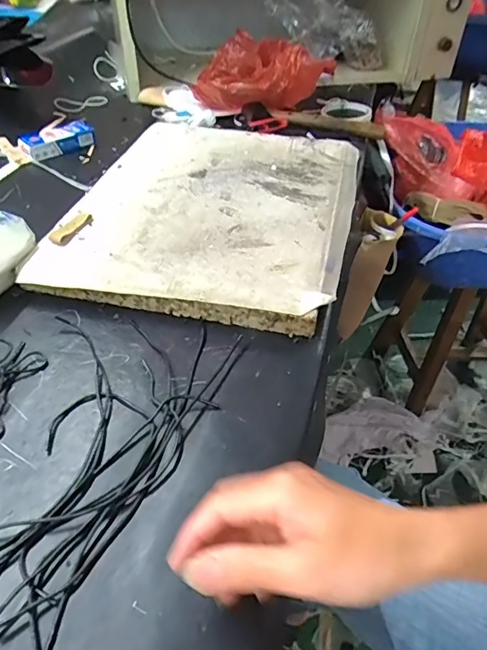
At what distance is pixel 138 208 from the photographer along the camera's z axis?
566mm

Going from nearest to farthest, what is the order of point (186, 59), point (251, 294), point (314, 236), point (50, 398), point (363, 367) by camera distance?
point (50, 398)
point (251, 294)
point (314, 236)
point (186, 59)
point (363, 367)

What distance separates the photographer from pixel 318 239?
521 millimetres

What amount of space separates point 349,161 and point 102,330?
1.408 ft

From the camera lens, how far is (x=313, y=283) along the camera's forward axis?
466 mm

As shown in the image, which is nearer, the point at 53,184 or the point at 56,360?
the point at 56,360

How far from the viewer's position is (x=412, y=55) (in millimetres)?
1065

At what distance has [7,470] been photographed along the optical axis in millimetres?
345

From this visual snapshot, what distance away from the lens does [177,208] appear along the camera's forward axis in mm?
567

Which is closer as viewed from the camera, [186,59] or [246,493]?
[246,493]

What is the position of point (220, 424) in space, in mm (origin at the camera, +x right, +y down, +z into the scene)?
(-18, 77, 374)

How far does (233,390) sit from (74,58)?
86.8 centimetres

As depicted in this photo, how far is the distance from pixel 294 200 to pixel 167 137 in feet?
0.82

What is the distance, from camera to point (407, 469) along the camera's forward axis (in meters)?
1.11

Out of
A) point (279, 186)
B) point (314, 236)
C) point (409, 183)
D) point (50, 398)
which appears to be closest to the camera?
point (50, 398)

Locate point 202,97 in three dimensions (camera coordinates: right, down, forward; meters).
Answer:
(-0.071, -0.396, 0.844)

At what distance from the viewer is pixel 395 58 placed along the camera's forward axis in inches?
42.61

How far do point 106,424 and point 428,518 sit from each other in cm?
24.0

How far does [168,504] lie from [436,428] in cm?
100.4

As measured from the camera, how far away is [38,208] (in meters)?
0.61

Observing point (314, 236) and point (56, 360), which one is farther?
point (314, 236)

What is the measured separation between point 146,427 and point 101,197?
32.2cm

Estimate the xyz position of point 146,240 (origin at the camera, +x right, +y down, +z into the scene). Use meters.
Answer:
(-0.103, -0.090, 0.517)
